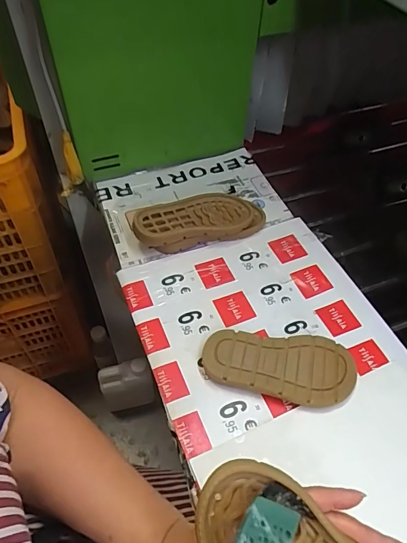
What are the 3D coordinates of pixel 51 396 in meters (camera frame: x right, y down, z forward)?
(-0.135, 0.111, 0.354)

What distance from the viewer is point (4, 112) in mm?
1005

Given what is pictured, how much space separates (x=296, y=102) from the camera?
0.64 metres

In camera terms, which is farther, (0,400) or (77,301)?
(77,301)

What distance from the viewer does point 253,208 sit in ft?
1.80

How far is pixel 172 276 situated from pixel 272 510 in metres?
0.30

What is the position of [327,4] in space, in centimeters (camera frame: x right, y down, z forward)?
(16.2, -34.8, 51.8)

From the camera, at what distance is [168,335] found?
1.433ft

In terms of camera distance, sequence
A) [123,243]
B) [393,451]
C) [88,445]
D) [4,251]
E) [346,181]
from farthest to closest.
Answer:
[4,251], [346,181], [123,243], [393,451], [88,445]

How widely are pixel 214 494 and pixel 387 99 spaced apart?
2.710 ft

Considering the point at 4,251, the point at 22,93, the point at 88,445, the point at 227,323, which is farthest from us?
the point at 4,251

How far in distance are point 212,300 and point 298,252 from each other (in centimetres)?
13.5

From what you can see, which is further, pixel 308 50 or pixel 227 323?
pixel 308 50

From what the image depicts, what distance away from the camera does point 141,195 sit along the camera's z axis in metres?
0.58

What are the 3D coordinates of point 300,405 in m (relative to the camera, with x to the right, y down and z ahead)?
(0.093, 0.129, 0.383)

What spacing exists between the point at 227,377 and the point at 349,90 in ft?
1.99

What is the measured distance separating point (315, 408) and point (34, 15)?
20.06 inches

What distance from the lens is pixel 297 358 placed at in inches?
15.69

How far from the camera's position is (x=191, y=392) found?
394mm

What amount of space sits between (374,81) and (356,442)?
659 millimetres

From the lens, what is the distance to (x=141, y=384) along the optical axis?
104.8cm

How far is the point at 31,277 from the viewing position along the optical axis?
873mm

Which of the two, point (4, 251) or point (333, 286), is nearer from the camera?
point (333, 286)
